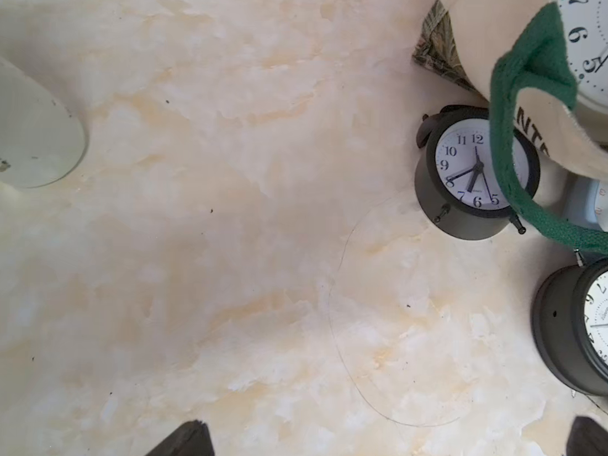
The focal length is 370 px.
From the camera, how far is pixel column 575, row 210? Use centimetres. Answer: 24.8 centimetres
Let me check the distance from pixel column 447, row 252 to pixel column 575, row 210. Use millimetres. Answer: 104 millimetres
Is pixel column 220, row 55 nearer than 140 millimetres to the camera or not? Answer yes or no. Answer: No
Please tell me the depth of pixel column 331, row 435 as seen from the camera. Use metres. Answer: 0.236 metres
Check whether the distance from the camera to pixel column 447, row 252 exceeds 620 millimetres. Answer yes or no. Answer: No
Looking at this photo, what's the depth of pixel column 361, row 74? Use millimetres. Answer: 323 millimetres
